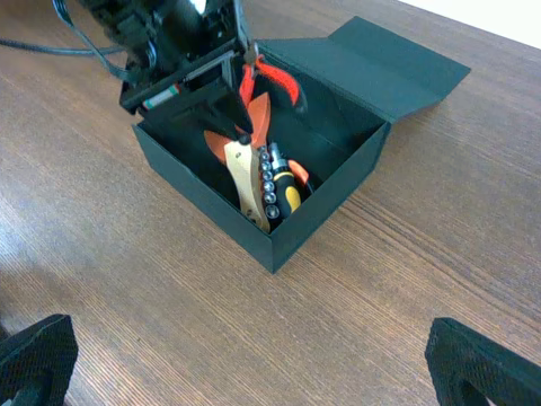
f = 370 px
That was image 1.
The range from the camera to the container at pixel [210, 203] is 0.368 metres.
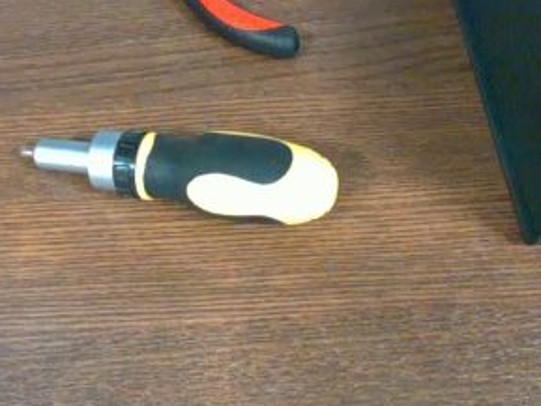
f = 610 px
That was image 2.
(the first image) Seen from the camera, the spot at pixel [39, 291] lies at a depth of 0.366 metres.
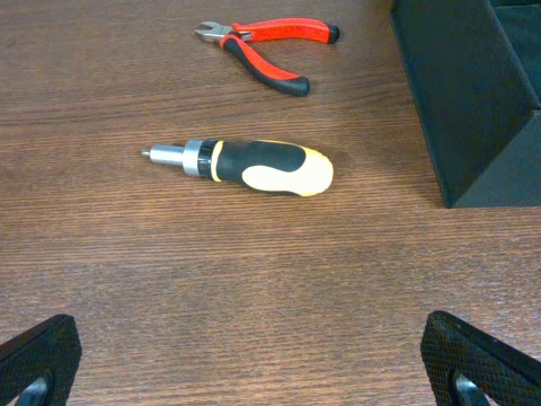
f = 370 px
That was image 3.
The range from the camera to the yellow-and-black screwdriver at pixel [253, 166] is 0.200 metres.
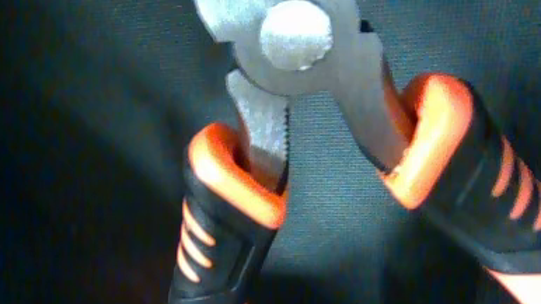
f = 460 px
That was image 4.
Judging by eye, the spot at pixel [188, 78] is 0.122 metres from the camera.
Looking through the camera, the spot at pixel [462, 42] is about 0.115 metres away.
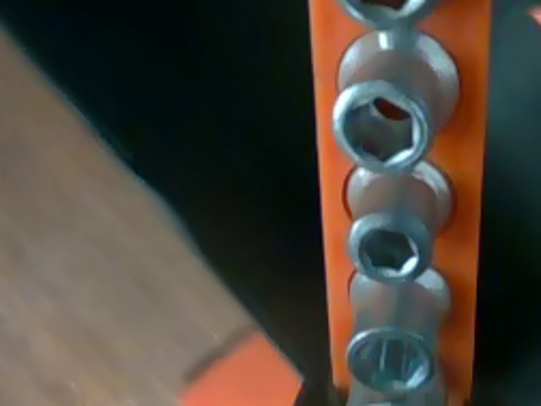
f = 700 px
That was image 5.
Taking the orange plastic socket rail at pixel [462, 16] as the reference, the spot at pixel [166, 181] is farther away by 0.135 metres.
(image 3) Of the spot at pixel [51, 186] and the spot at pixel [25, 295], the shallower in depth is the spot at pixel [25, 295].
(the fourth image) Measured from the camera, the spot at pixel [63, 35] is 0.119 metres away.
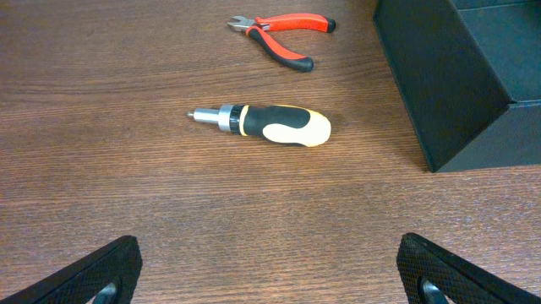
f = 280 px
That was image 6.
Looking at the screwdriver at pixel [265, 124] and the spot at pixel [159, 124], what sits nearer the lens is the screwdriver at pixel [265, 124].
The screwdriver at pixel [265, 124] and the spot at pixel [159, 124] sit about 0.102 metres from each other.
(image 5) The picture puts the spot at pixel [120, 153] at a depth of 0.197 metres.
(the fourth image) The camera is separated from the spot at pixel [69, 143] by 0.130 metres.
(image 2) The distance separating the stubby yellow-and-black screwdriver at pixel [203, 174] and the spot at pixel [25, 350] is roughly 0.084 metres.
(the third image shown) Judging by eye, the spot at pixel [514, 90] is 0.159 metres from the camera.
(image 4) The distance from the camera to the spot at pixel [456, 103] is 0.066 metres.
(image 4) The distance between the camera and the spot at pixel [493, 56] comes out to 0.116 metres.
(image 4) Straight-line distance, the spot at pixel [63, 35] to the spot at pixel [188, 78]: 0.037 metres.
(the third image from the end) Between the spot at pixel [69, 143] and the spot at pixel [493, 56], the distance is 0.115 metres.
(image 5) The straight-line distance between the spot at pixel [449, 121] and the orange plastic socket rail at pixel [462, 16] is 0.012 metres.
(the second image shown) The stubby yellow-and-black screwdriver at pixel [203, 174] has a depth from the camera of 0.200 metres.
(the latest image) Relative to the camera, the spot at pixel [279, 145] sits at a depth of 0.223 metres.
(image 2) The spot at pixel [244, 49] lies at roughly 0.267 metres from the camera.
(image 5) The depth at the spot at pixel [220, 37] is 0.258 metres.
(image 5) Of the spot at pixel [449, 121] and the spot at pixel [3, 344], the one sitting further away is the spot at pixel [3, 344].
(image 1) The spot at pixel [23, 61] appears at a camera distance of 0.559 metres.
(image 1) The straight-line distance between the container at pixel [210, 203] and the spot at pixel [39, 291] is 0.202 metres.
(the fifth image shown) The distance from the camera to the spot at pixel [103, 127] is 0.198 metres.
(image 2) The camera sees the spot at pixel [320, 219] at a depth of 0.224 metres.
